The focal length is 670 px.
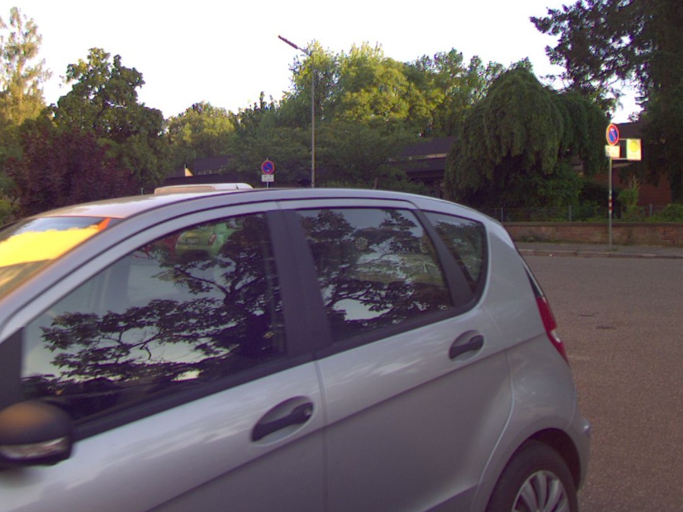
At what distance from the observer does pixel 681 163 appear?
29459 millimetres

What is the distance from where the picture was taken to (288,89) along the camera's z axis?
77939 mm

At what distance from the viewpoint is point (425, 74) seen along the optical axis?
239 ft

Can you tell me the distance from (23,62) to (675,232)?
205 ft

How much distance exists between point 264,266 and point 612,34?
3658 centimetres

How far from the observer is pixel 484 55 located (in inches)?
2825

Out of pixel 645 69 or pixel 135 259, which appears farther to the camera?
pixel 645 69

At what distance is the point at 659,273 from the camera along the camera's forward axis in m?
15.0

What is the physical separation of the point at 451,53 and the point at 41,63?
43661mm

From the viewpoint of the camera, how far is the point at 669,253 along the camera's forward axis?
19.9 m

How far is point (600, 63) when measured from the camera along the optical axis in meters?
30.7

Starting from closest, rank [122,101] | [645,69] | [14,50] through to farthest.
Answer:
[645,69] < [122,101] < [14,50]

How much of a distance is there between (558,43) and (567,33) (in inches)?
64.1

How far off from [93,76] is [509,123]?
33.5 m

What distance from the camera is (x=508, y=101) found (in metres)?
24.4

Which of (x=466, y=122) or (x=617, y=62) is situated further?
(x=617, y=62)

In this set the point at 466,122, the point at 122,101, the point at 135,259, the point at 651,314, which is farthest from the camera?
the point at 122,101

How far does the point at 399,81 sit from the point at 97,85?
29467 mm

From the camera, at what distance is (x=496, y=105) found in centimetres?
2426

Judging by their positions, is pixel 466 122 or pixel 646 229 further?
pixel 466 122

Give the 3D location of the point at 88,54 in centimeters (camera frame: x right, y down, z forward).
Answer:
(-1944, -1485, 4859)

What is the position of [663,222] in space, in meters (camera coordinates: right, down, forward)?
(9.72, -1.08, 22.52)

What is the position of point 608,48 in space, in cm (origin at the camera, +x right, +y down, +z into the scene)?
(1339, -1026, 3615)
